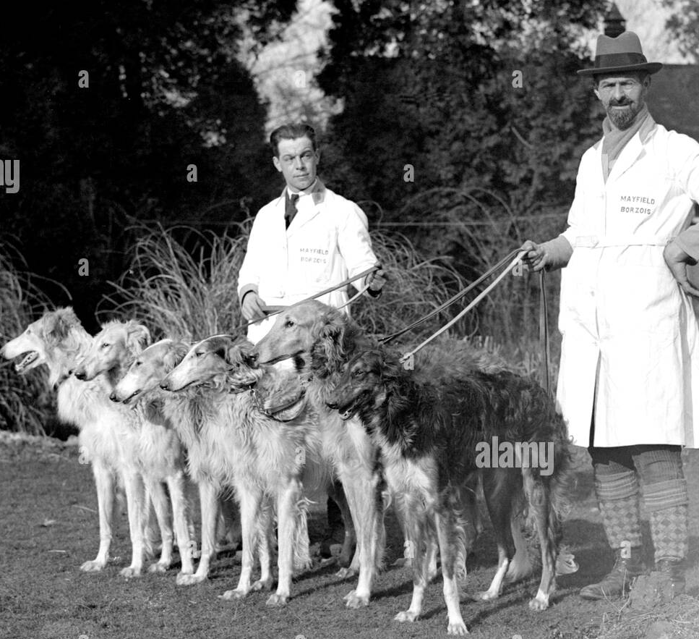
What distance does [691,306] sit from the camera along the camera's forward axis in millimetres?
6356

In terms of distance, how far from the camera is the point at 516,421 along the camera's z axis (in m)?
6.63

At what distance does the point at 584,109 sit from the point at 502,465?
30.1 ft

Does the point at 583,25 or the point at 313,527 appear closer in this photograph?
the point at 313,527

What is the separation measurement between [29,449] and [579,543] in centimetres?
630

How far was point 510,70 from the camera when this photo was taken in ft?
48.5

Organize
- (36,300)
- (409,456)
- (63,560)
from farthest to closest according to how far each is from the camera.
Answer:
(36,300)
(63,560)
(409,456)

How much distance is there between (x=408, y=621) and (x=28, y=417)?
25.3ft

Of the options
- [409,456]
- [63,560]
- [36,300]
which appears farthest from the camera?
[36,300]

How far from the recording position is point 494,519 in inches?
272

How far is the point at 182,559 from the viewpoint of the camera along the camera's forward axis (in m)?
7.35

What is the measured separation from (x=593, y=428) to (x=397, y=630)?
1.52 m

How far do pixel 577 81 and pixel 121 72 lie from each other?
581 cm

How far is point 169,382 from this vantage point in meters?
6.90

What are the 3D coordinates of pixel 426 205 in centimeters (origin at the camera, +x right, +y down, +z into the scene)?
(99, -146, 1485)

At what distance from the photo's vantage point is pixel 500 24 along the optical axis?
14669 millimetres

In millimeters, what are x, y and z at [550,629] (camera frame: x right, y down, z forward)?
(1011, 1563, 5897)

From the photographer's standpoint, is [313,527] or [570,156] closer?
[313,527]

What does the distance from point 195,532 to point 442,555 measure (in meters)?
2.97

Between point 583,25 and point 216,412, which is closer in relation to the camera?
point 216,412

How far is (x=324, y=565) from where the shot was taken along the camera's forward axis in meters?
7.70

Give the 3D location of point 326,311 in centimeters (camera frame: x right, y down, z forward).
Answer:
(-13, -4, 639)

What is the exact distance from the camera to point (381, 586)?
710cm
